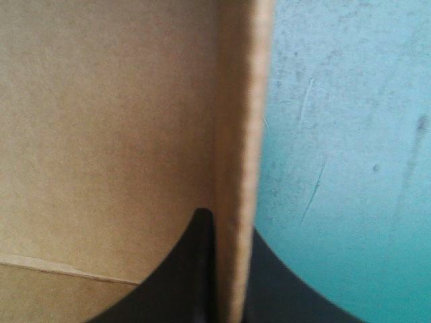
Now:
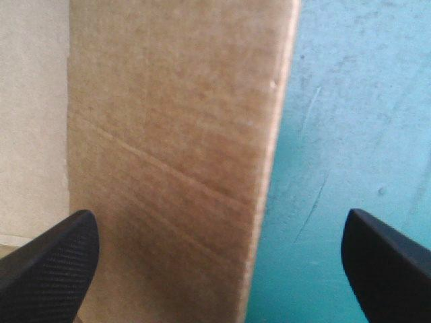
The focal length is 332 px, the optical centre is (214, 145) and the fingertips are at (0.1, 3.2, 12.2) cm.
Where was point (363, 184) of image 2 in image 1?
[359, 163]
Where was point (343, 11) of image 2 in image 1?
[327, 12]
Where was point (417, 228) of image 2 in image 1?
[412, 201]
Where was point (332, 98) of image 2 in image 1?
[324, 88]
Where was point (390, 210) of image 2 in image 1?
[385, 185]
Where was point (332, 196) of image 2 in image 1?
[332, 175]
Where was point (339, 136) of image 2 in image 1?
[334, 120]
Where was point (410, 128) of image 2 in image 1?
[395, 110]
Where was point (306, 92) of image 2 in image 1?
[301, 84]
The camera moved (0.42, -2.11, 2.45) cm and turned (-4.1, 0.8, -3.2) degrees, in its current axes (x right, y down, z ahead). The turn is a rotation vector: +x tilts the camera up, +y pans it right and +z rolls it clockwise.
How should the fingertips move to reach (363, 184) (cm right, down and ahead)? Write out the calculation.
Same point in image 1: (359, 163)
Lens distortion: small
With the camera's turn undone = (359, 163) rotated by (4.1, -0.8, 3.2) degrees = (353, 147)
Shift in y = 147 - 184 = -37 px
Pixels from centre = 147 - 145 = 2 px
Depth = (focal length * move down - pixels from centre * move ahead) / shift = (332 * (-2.11) - 2 * 2.45) / (-37) = (-700.52 - 4.9) / (-37) = -705.42 / (-37) = 19.1 cm
Right of the camera = (x - centre x) * depth / focal length = (363 - 214) * 19.1 / 332 = 8.6 cm
Down from the camera = (y - centre y) * depth / focal length = (184 - 145) * 19.1 / 332 = 2.2 cm
From the fingertips = (right, down, depth) - fingertips = (8.6, 2.2, 19.1) - (0.1, 3.2, 12.2) = (8.5, -1.0, 6.9) cm
Would closing now pinch that exact spot? no
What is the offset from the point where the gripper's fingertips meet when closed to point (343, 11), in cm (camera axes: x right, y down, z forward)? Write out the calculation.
Same point in image 1: (327, 12)
Lens distortion: small
With the camera's turn undone = (327, 12) rotated by (4.1, -0.8, 3.2) degrees = (333, -9)
Shift in y = -9 - 11 = -20 px
Pixels from centre = -9 - 145 = -154 px
Depth = (focal length * move down - pixels from centre * move ahead) / shift = (332 * (-2.11) - (-154) * 2.45) / (-20) = (-700.52 - (-377.3)) / (-20) = -323.22 / (-20) = 16.2 cm
Right of the camera = (x - centre x) * depth / focal length = (343 - 214) * 16.2 / 332 = 6.3 cm
Down from the camera = (y - centre y) * depth / focal length = (11 - 145) * 16.2 / 332 = -6.5 cm
From the fingertips = (right, down, depth) - fingertips = (6.3, -6.5, 16.2) - (0.1, 3.2, 12.2) = (6.2, -9.7, 4.0) cm
Would closing now pinch that exact spot? no
